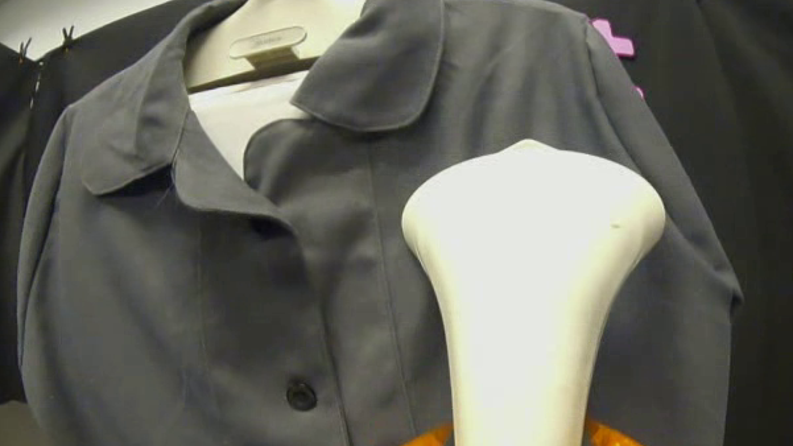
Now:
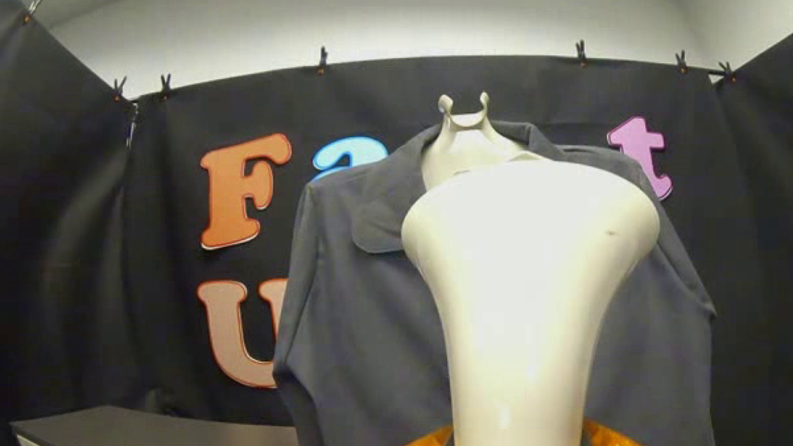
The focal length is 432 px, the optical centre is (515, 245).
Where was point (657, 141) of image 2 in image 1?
[626, 48]
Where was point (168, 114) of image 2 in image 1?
[69, 66]
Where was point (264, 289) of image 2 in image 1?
hidden
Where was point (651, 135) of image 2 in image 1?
[617, 40]
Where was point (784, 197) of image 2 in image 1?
[779, 121]
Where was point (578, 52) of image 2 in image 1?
out of view
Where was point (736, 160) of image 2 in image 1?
[721, 76]
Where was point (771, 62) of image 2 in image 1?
out of view
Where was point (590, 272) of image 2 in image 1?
moved
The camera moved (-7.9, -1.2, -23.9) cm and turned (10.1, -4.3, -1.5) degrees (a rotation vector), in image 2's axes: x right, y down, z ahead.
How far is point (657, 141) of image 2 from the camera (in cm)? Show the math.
Match in image 1: (626, 48)
Lens distortion: too large to triangulate
Estimated depth ≈ 122.4 cm
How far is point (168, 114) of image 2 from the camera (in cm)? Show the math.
Match in image 1: (69, 66)
Lens distortion: too large to triangulate
Estimated depth ≈ 100.4 cm
